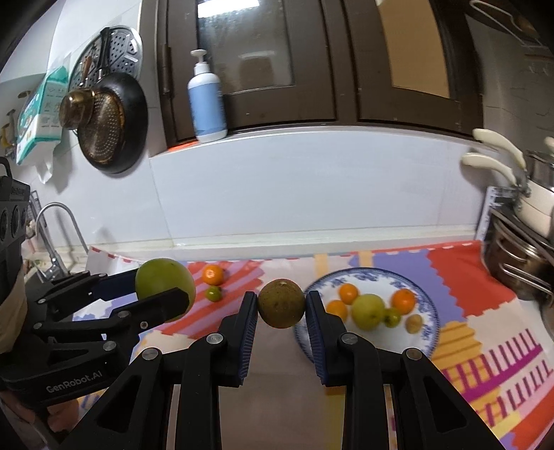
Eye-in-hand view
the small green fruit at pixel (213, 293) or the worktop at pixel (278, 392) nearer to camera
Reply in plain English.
For the small green fruit at pixel (213, 293) versus the worktop at pixel (278, 392), closer to the camera is the worktop.
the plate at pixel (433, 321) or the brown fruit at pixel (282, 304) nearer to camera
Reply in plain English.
For the plate at pixel (433, 321) versus the brown fruit at pixel (282, 304), closer to the camera is the brown fruit.
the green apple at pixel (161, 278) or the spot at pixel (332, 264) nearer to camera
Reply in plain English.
For the green apple at pixel (161, 278) versus the spot at pixel (332, 264), closer to the camera is the green apple at pixel (161, 278).
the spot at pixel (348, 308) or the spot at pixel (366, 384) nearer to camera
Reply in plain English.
For the spot at pixel (348, 308) versus the spot at pixel (366, 384), closer to the camera is the spot at pixel (366, 384).
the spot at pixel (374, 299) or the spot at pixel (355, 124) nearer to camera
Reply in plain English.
For the spot at pixel (374, 299) versus the spot at pixel (355, 124), closer to the camera is the spot at pixel (374, 299).
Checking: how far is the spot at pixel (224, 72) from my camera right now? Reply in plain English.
The spot at pixel (224, 72) is at a depth of 361 millimeters.
